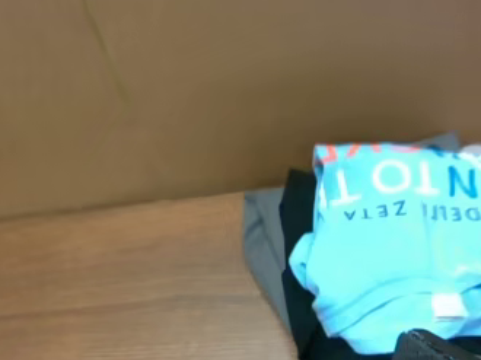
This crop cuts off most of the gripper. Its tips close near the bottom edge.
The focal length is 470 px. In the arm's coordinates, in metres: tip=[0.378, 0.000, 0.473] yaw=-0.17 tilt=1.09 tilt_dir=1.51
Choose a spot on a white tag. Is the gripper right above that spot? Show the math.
White tag: at (448, 306)
Where the gripper would land: below the picture
Error right in the picture ≈ 0.177 m
Error up in the picture ≈ 0.135 m
Picture right, in the arm's axes = (cos(yaw), sin(yaw)) = (cos(-0.17), sin(-0.17)) = (0.986, -0.169)
Picture up, in the arm's axes = (-sin(yaw), cos(yaw)) = (0.169, 0.986)
Move = error right × picture right + error up × picture up = 0.177 × (0.986, -0.169) + 0.135 × (0.169, 0.986) = (0.197, 0.103) m
Goal = tip + move = (0.378, 0.000) + (0.197, 0.103) = (0.575, 0.103) m
Length of the move = √(0.197² + 0.103²) = 0.222 m
Lined up (within 0.02 m)? 0.222 ≥ 0.02, so no
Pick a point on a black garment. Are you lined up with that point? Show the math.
Black garment: at (325, 351)
Where the gripper would land: below the picture
Error right in the picture ≈ 0.071 m
Error up in the picture ≈ 0.118 m
Picture right, in the arm's axes = (cos(yaw), sin(yaw)) = (cos(-0.17), sin(-0.17)) = (0.986, -0.169)
Picture up, in the arm's axes = (-sin(yaw), cos(yaw)) = (0.169, 0.986)
Move = error right × picture right + error up × picture up = 0.071 × (0.986, -0.169) + 0.118 × (0.169, 0.986) = (0.090, 0.104) m
Goal = tip + move = (0.378, 0.000) + (0.090, 0.104) = (0.468, 0.104) m
Length of the move = √(0.090² + 0.104²) = 0.138 m
Lined up (within 0.02 m)? 0.138 ≥ 0.02, so no
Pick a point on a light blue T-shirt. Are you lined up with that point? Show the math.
Light blue T-shirt: at (419, 239)
Where the gripper would land: below the picture
Error right in the picture ≈ 0.169 m
Error up in the picture ≈ 0.198 m
Picture right, in the arm's axes = (cos(yaw), sin(yaw)) = (cos(-0.17), sin(-0.17)) = (0.986, -0.169)
Picture up, in the arm's axes = (-sin(yaw), cos(yaw)) = (0.169, 0.986)
Move = error right × picture right + error up × picture up = 0.169 × (0.986, -0.169) + 0.198 × (0.169, 0.986) = (0.200, 0.167) m
Goal = tip + move = (0.378, 0.000) + (0.200, 0.167) = (0.578, 0.167) m
Length of the move = √(0.200² + 0.167²) = 0.261 m
Lined up (within 0.02 m)? 0.261 ≥ 0.02, so no
